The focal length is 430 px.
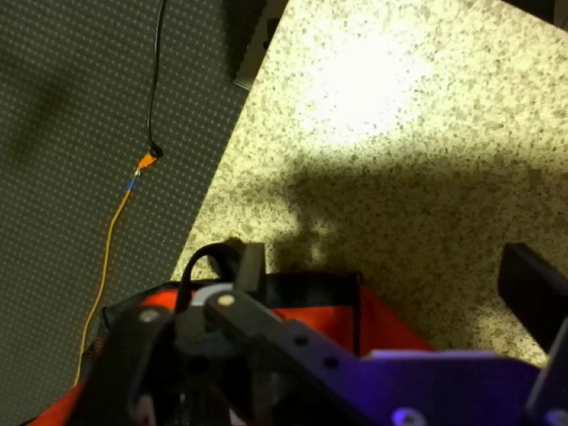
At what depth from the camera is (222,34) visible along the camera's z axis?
4.345 ft

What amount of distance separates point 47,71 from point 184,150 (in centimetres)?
50.8

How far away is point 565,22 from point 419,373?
1392 millimetres

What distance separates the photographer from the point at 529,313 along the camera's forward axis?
5.39 inches

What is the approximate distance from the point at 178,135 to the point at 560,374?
1.413m

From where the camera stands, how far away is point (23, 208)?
1540 mm

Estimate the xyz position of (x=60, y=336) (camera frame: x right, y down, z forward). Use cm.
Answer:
(-81.4, 45.0, 162.2)

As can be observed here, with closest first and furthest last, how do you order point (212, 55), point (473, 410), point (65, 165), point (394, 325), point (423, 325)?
point (473, 410)
point (394, 325)
point (423, 325)
point (212, 55)
point (65, 165)

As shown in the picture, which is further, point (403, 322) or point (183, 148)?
point (183, 148)

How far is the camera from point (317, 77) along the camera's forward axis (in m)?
0.347

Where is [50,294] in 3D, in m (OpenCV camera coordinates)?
(-0.832, 0.291, 1.592)

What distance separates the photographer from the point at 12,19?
1.416 m

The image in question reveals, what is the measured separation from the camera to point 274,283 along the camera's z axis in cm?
35.6

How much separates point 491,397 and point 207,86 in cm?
137.6

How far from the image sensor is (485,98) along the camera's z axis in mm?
326

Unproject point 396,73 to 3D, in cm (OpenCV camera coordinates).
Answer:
(8.8, -10.9, 33.5)

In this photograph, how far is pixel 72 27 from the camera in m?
1.391

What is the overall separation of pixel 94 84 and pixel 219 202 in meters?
1.237

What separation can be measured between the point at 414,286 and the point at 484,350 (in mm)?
84

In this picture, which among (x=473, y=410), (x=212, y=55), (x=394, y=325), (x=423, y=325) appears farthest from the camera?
(x=212, y=55)

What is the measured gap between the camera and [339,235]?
0.367 metres

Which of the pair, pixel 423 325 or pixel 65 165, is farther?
pixel 65 165
